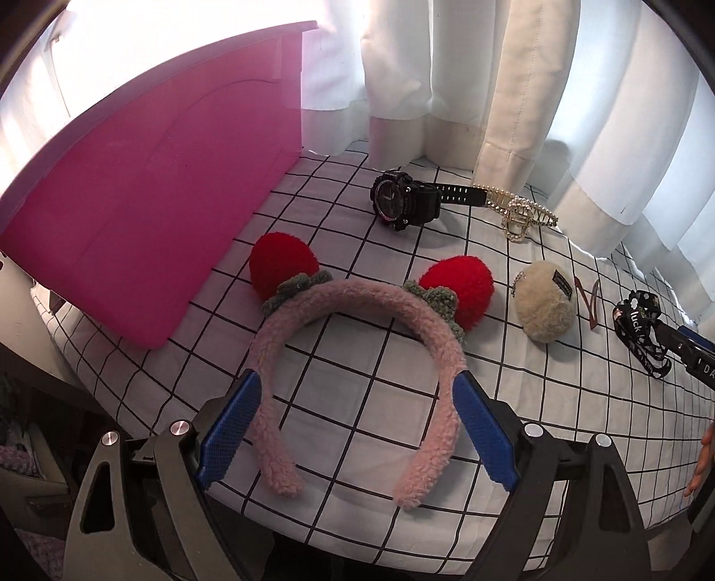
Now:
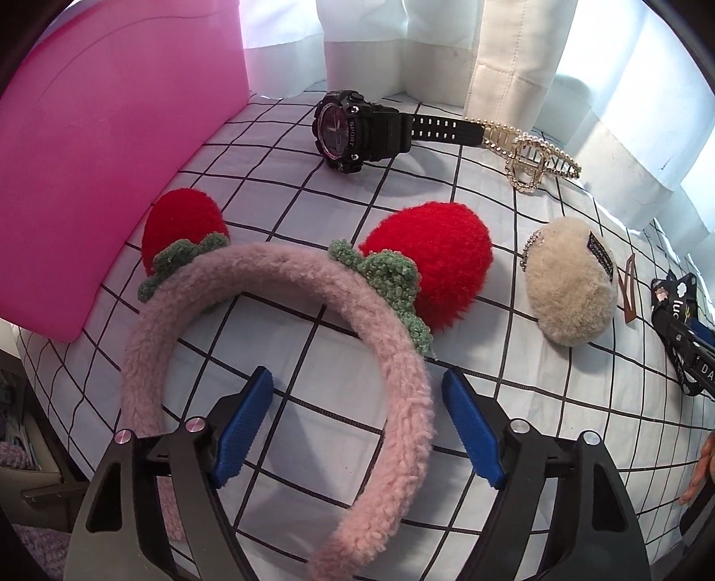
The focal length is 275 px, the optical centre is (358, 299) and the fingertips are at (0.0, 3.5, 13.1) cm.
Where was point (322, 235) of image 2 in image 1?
[384, 274]
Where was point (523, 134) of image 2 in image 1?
[515, 198]
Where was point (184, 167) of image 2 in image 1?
[257, 210]
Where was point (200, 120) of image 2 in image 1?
[268, 171]
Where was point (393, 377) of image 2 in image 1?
[445, 355]
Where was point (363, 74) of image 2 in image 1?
[399, 146]
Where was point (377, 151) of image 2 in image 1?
[420, 218]
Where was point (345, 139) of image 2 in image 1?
[399, 207]
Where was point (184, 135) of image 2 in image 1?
[257, 183]
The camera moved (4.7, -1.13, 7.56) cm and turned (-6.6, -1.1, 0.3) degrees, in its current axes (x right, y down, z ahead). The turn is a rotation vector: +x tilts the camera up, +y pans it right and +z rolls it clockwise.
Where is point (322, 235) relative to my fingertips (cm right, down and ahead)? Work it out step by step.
Same point in image 1: (384, 274)
Lens distortion: small
With the camera's turn undone = (384, 274) rotated by (6.6, 1.1, -0.3) degrees = (390, 241)
Shift in x = 390 - 322 = 68 px
Pixels from centre = 390 - 358 = 32 px
Depth = (focal length × move right - pixels from centre × move ahead) / shift = (275 × 4.7 - 32 × 7.56) / 68 = (1292.5 - 241.92) / 68 = 1050.58 / 68 = 15.4 cm
Right of the camera = (x - centre x) × depth / focal length = (322 - 358) × 15.4 / 275 = -2.0 cm
Down from the camera = (y - centre y) × depth / focal length = (235 - 299) × 15.4 / 275 = -3.6 cm
From the fingertips = (right, down, depth) - fingertips = (-2.0, -3.6, 15.4) - (0.0, 3.5, 13.1) = (-2.0, -7.1, 2.3) cm
If I closed now, would that point be between the fingertips? no
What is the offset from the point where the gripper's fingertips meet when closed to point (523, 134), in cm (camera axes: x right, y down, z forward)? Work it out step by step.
Same point in image 1: (515, 198)
Lens distortion: too large to triangulate
Depth ≈ 15.6 cm
Right of the camera ≈ 12.9 cm
Down from the camera ≈ -12.8 cm
From the fingertips = (right, down, depth) - fingertips = (12.9, -12.8, 15.6) - (0.0, 3.5, 13.1) = (12.9, -16.3, 2.5) cm
If I closed now, would that point be between the fingertips? no
